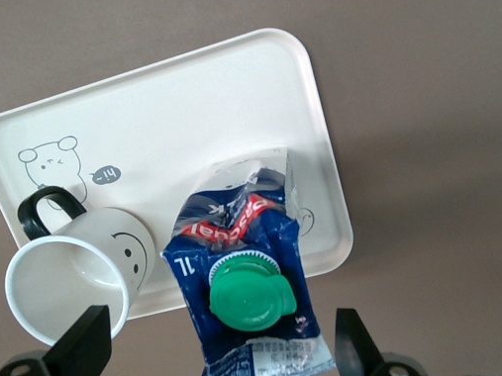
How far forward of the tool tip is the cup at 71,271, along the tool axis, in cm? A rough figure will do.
19 centimeters.
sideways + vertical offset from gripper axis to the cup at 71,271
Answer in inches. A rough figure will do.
6 inches to the left and 2 inches down.
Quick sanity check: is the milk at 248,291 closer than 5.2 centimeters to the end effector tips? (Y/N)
Y.
